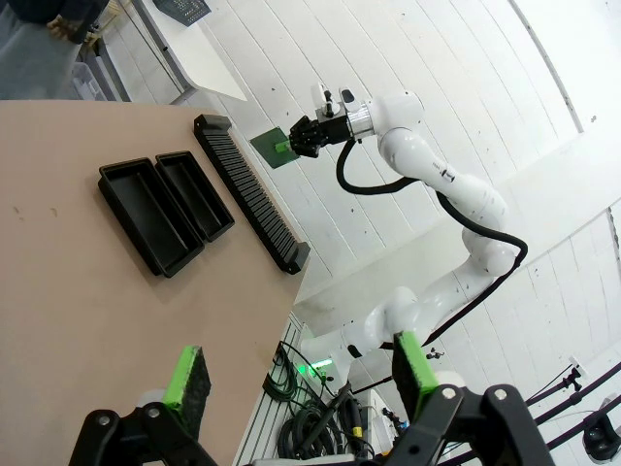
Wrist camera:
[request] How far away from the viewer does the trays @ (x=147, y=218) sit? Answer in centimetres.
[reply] 51 centimeters.
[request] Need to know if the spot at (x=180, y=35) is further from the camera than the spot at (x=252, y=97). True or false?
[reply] False.
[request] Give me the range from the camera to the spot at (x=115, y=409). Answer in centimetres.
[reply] 30 centimeters.
